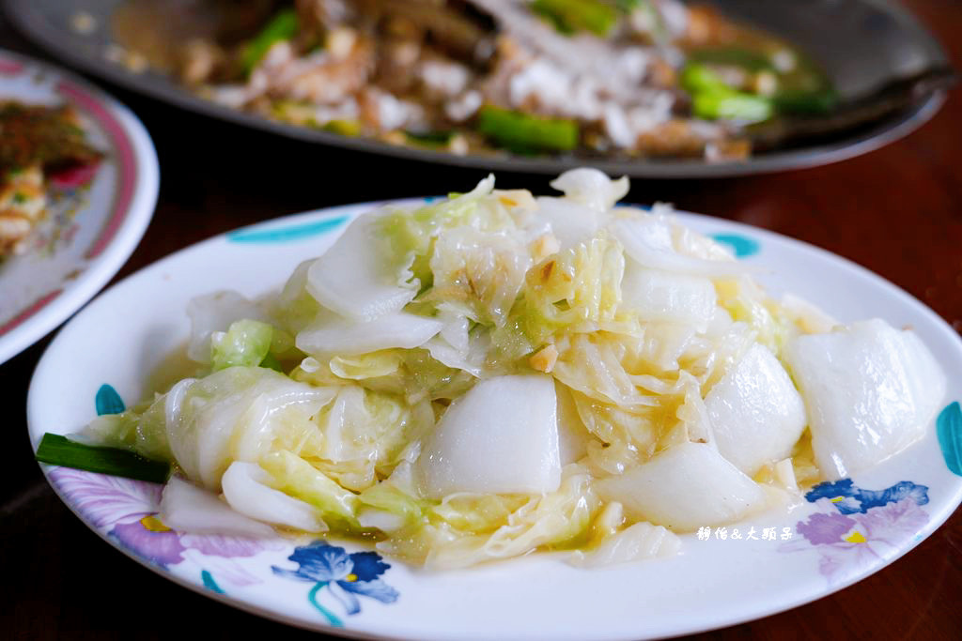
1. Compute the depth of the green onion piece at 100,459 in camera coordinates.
34.9 centimetres
